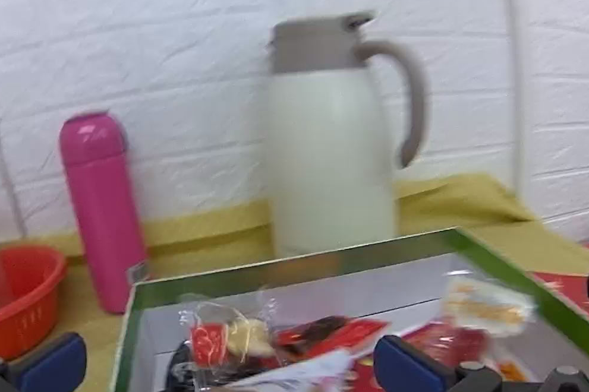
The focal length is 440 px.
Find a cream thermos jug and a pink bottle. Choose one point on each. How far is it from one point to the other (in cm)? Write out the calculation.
Cream thermos jug: at (331, 161), depth ≈ 38.7 cm
Pink bottle: at (93, 145), depth ≈ 38.9 cm
Offset across the image ≈ 21.7 cm
Depth offset = 38.9 - 38.7 = 0.2 cm
Distance = √(offset across the image² + depth offset²) = √(21.7² + 0.2²) = 21.7 cm
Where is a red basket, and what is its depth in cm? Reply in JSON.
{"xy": [17, 327], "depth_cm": 35.8}
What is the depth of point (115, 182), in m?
0.408
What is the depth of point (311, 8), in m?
0.450
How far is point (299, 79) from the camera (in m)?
0.378
